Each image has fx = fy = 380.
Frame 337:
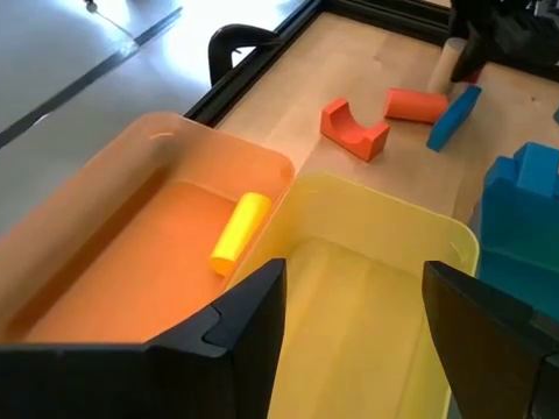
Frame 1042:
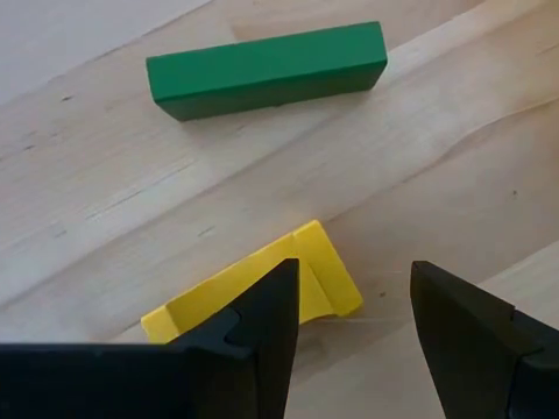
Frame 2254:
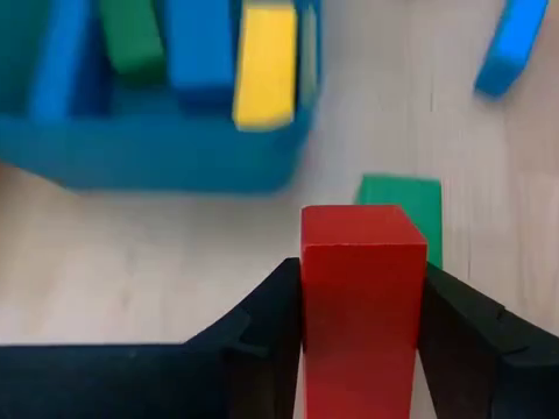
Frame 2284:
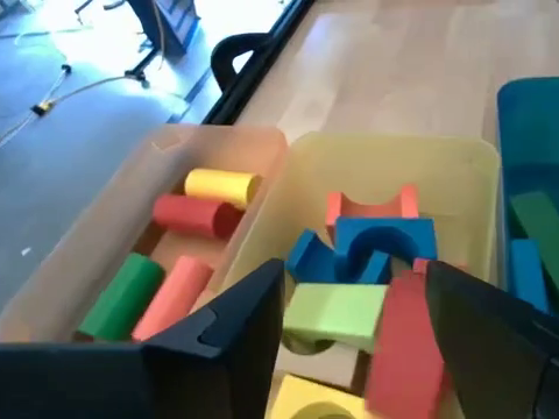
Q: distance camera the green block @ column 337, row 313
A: It's roughly 19.6 cm from the lens.
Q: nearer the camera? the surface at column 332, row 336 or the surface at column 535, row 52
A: The closer one is the surface at column 332, row 336.
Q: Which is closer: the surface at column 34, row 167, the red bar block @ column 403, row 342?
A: The nearer one is the red bar block @ column 403, row 342.
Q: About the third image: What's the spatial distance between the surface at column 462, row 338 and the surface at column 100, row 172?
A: Just about 13.4 cm.
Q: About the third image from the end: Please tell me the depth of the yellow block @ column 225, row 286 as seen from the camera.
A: 12.4 cm from the camera.
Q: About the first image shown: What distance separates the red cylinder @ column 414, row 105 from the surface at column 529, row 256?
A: Approximately 18.2 cm.
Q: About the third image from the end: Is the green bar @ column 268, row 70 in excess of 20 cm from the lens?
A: Nope
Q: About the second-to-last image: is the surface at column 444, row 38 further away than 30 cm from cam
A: Nope
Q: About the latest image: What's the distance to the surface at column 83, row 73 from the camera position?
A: Looks like 278.4 cm.
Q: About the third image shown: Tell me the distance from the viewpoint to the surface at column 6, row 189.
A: It's roughly 17.4 cm from the lens.
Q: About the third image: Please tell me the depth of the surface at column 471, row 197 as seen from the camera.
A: It's 16.3 cm away.
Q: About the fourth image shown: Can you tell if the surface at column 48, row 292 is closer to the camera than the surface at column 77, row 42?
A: Yep
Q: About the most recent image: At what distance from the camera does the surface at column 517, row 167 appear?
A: Somewhere near 25.9 cm.
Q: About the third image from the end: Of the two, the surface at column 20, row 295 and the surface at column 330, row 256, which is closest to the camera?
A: The surface at column 330, row 256.
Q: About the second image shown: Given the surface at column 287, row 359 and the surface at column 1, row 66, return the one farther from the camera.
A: The farther one is the surface at column 1, row 66.
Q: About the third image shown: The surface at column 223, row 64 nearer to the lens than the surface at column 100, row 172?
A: Nope
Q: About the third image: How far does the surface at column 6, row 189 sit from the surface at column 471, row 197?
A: It comes to 20.5 cm.
